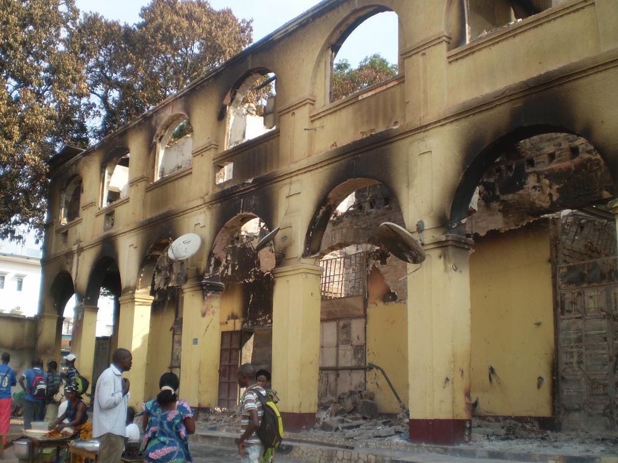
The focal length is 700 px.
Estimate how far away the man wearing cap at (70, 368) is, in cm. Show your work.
Edge pixels: (67, 354), (73, 382)
Actual span ≈ 37.2 cm
Span in pixels = sqrt((73 - 67)^2 + (382 - 354)^2) = 29 px
Distance from the camera = focal length * actual span / span in pixels = 700 * 37.2 / 29 = 897.9 cm
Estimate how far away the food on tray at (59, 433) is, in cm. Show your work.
Edge pixels: (44, 436), (73, 432)
Actual span ≈ 31.4 cm
Span in pixels = sqrt((73 - 44)^2 + (436 - 432)^2) = 29 px
Distance from the camera = focal length * actual span / span in pixels = 700 * 31.4 / 29 = 757.9 cm
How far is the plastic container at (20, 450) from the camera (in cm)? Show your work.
Edge pixels: (21, 438), (22, 462)
Actual span ≈ 26.7 cm
Span in pixels = sqrt((22 - 21)^2 + (462 - 438)^2) = 24 px
Distance from the camera = focal length * actual span / span in pixels = 700 * 26.7 / 24 = 778.8 cm
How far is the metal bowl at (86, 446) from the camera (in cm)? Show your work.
Edge pixels: (70, 443), (98, 446)
Actual span ≈ 26.6 cm
Span in pixels = sqrt((98 - 70)^2 + (446 - 443)^2) = 28 px
Distance from the camera = focal length * actual span / span in pixels = 700 * 26.6 / 28 = 665.0 cm
